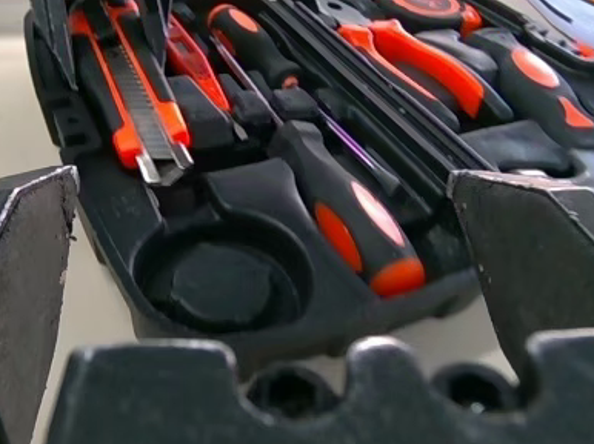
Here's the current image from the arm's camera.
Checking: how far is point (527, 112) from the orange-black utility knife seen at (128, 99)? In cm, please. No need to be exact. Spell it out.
twenty centimetres
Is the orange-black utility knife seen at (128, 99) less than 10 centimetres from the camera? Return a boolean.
false
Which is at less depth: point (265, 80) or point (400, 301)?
point (400, 301)
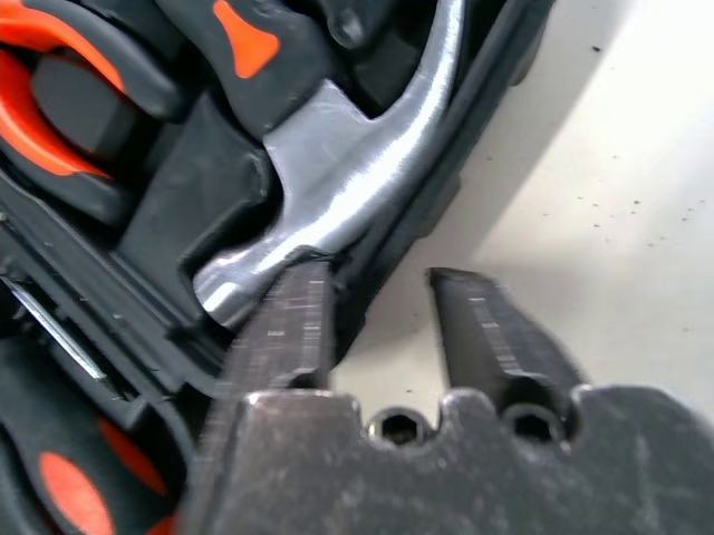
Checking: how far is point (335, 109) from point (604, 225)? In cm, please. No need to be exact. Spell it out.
eight centimetres
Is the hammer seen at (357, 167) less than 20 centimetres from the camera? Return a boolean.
true
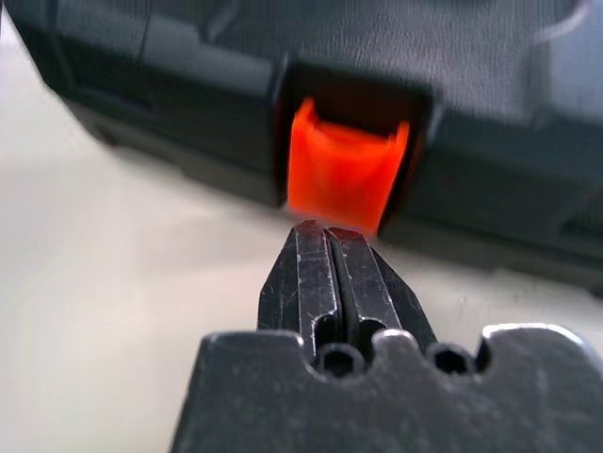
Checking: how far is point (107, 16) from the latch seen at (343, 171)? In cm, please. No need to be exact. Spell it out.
seven centimetres
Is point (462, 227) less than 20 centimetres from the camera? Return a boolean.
true
